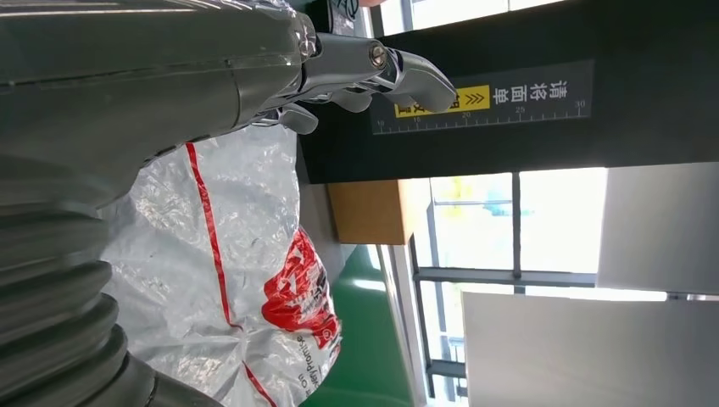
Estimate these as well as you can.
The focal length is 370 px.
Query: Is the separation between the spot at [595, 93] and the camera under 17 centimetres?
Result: no
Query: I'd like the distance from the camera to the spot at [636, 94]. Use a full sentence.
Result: From where the picture was taken, the spot at [636, 94] is about 29.3 centimetres away.
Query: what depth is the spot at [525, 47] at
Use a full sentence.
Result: From the lens, the spot at [525, 47] is about 30.4 centimetres away.
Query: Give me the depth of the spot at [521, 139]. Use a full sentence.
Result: As far as I can tell, the spot at [521, 139] is 33.4 centimetres from the camera.
